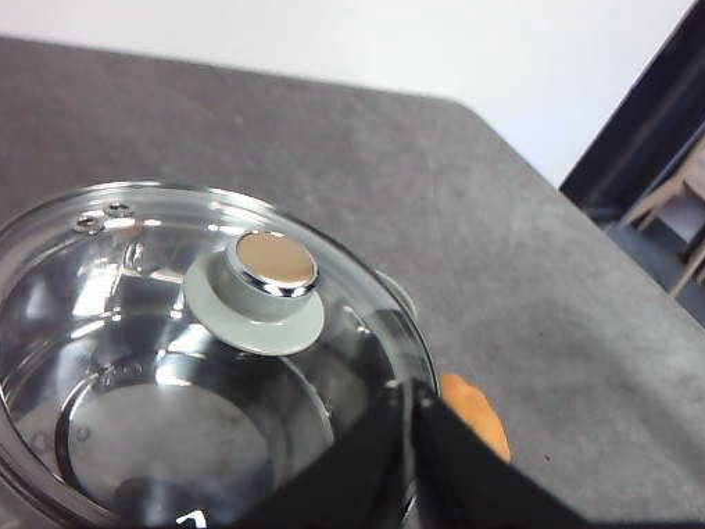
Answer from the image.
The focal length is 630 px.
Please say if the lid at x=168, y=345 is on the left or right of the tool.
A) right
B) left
B) left
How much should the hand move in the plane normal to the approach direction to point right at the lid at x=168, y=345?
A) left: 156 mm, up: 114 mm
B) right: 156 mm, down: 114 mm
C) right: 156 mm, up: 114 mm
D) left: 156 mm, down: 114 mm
D) left: 156 mm, down: 114 mm
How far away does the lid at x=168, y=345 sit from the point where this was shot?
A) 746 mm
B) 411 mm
B) 411 mm
